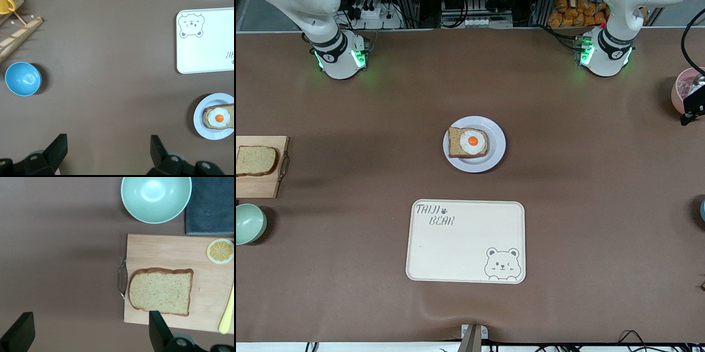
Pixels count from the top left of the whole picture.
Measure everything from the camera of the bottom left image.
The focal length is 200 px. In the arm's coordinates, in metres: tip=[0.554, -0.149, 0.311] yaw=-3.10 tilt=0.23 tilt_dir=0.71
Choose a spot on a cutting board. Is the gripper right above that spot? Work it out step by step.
Cutting board: at (169, 250)
Spot straight below the gripper: (122, 235)
Offset right in the image ~ 0.108 m
Offset up in the image ~ -0.031 m
Image right, in the arm's axes = (cos(yaw), sin(yaw)) = (cos(-3.10), sin(-3.10)) = (-0.999, -0.042)
Image up, in the arm's axes = (-sin(yaw), cos(yaw)) = (0.042, -0.999)
Move = offset right * image right + offset up * image up = 0.108 * (-0.999, -0.042) + (-0.031) * (0.042, -0.999) = (-0.109, 0.026) m
Goal = tip + move = (0.554, -0.149) + (-0.109, 0.026) = (0.445, -0.123) m
Length of the move = sqrt((-0.109)**2 + 0.026**2) = 0.112 m
Lined up (within 0.02 m)? 0.112 >= 0.02, so no
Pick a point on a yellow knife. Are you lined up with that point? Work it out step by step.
Yellow knife: at (231, 299)
Spot straight below the gripper: (122, 235)
Offset right in the image ~ 0.257 m
Offset up in the image ~ -0.146 m
Image right, in the arm's axes = (cos(yaw), sin(yaw)) = (cos(-3.10), sin(-3.10)) = (-0.999, -0.042)
Image up, in the arm's axes = (-sin(yaw), cos(yaw)) = (0.042, -0.999)
Move = offset right * image right + offset up * image up = 0.257 * (-0.999, -0.042) + (-0.146) * (0.042, -0.999) = (-0.263, 0.135) m
Goal = tip + move = (0.554, -0.149) + (-0.263, 0.135) = (0.291, -0.014) m
Length of the move = sqrt((-0.263)**2 + 0.135**2) = 0.296 m
Lined up (within 0.02 m)? 0.296 >= 0.02, so no
